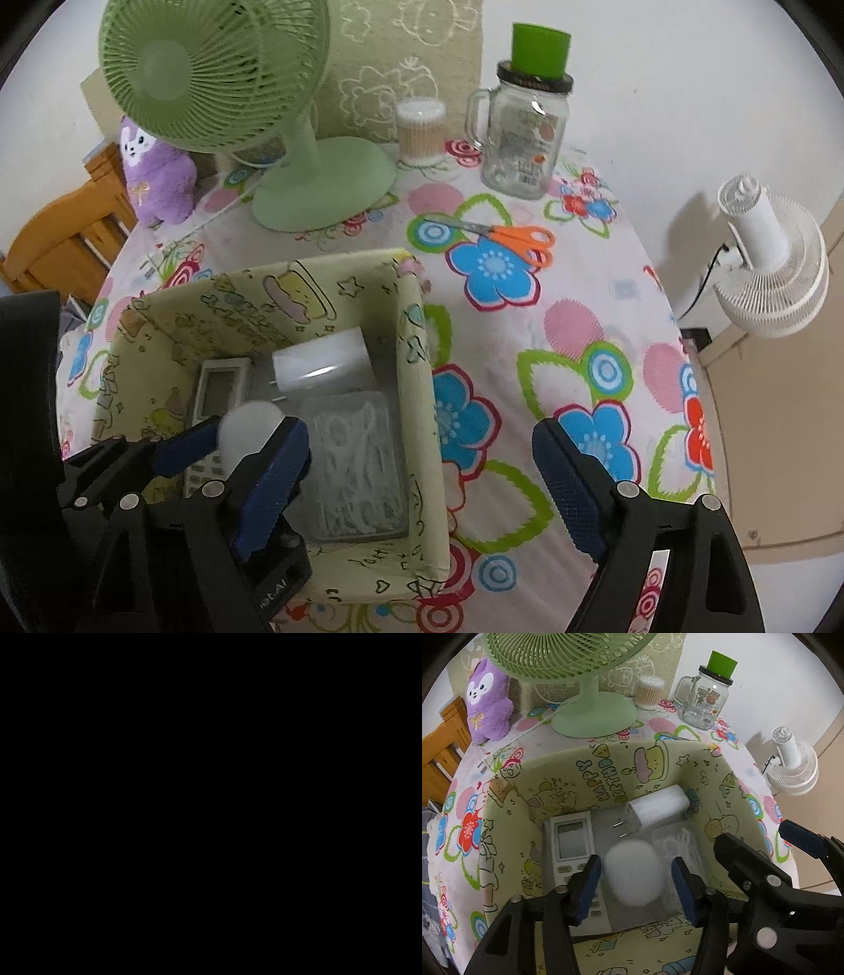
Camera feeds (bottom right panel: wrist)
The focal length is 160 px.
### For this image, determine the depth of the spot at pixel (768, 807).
about 24.1 centimeters

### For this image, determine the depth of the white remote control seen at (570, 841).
about 14.6 centimeters

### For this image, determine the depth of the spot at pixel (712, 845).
about 14.7 centimeters

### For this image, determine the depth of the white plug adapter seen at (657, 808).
about 14.1 centimeters

